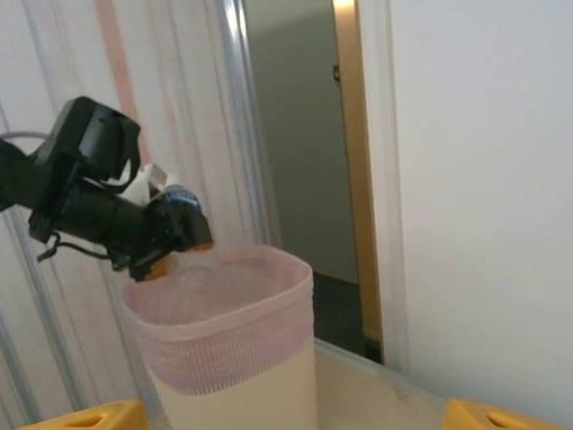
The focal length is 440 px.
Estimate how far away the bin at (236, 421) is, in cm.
58.8
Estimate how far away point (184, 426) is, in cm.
59.0
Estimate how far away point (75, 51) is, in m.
0.71
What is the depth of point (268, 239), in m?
1.00
